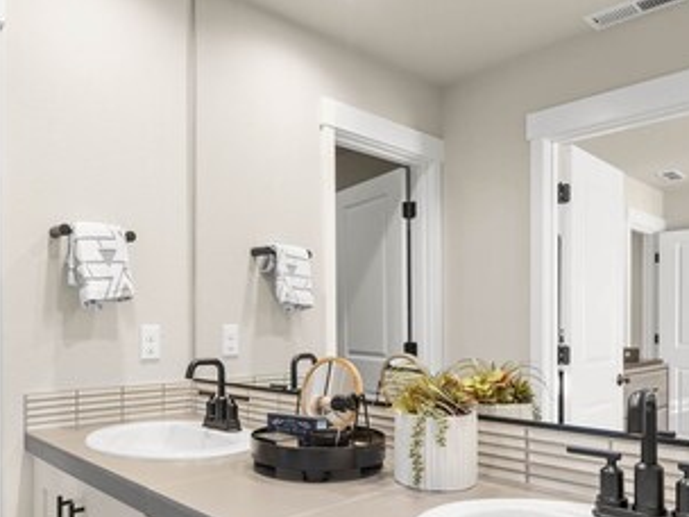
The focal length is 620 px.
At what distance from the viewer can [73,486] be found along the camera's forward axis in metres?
1.42

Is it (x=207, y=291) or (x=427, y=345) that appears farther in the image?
(x=207, y=291)

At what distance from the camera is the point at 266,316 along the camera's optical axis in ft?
6.33

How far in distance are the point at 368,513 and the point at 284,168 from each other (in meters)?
1.18

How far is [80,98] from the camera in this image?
6.30 ft

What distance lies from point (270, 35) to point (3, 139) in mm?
858

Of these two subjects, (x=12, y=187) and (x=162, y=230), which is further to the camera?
(x=162, y=230)

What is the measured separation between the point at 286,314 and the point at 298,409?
32 cm

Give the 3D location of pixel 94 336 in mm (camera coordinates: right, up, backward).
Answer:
(-793, -249, -1866)

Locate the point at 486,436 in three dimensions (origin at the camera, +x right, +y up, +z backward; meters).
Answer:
(0.29, -0.37, -1.28)

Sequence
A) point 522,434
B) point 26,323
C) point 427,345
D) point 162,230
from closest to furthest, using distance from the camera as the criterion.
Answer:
point 522,434 < point 427,345 < point 26,323 < point 162,230

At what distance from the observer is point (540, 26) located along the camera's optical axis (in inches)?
51.4

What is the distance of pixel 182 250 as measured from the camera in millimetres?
2128

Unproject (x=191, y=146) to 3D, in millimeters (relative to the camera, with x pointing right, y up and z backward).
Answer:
(-549, 385, -2204)

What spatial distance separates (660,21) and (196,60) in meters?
1.55

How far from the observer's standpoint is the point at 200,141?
2.18 meters

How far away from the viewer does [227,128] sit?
2125 millimetres

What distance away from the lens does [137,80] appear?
6.84 feet

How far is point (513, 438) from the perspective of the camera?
124cm

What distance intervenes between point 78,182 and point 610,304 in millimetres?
1517

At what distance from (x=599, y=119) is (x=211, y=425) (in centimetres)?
123

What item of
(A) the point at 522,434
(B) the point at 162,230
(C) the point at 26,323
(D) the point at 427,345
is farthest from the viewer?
(B) the point at 162,230

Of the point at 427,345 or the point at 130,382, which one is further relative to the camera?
the point at 130,382
